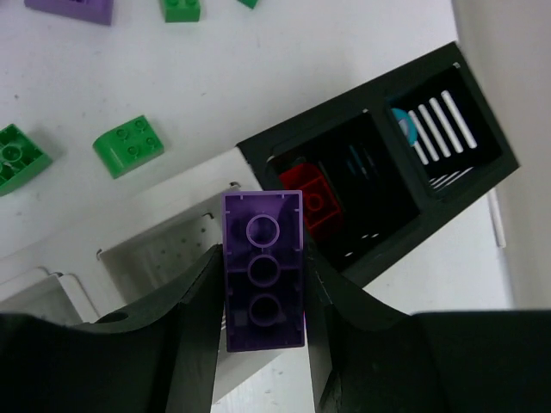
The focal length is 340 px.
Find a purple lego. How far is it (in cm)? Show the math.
Location: (263, 221)
Endpoints: (262, 192), (266, 348)
Size in pixels = sqrt((266 - 262)^2 + (348 - 192)^2) = 156 px
True size ≈ 6.2 cm
Distance = focal length * true size / size in pixels = 340 * 6.2 / 156 = 13.5 cm
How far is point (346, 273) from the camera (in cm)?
19.2
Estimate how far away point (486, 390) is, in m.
0.03
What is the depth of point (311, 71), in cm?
35.5
